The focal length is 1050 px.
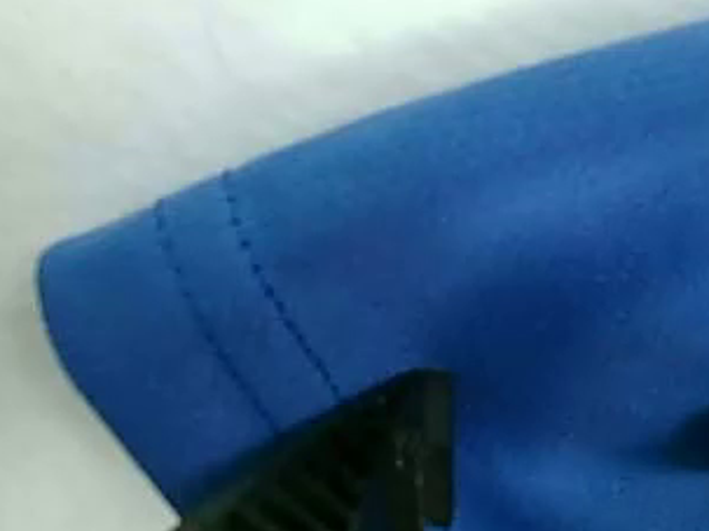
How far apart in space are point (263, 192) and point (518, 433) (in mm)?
43

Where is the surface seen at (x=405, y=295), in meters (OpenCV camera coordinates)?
(0.006, 0.003, 0.120)

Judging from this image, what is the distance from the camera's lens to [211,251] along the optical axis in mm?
120

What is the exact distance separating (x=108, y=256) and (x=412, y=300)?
1.45 inches

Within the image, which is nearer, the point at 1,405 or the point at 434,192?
the point at 434,192

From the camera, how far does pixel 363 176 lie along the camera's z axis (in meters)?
0.114

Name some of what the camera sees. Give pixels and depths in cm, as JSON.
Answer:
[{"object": "stitched hem", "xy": [195, 302], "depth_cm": 12.3}]

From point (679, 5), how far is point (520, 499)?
63mm

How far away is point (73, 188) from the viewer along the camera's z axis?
13.3 cm

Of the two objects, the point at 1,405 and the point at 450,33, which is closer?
the point at 450,33

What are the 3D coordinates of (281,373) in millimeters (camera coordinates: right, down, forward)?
(-8, 12, 123)

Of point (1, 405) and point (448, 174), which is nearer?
point (448, 174)

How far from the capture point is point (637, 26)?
119 millimetres

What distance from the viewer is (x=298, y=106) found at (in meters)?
0.126

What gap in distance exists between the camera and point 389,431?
4.48 inches

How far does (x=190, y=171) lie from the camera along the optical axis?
13.1 cm

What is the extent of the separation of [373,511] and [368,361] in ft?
0.068

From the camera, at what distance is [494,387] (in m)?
0.125
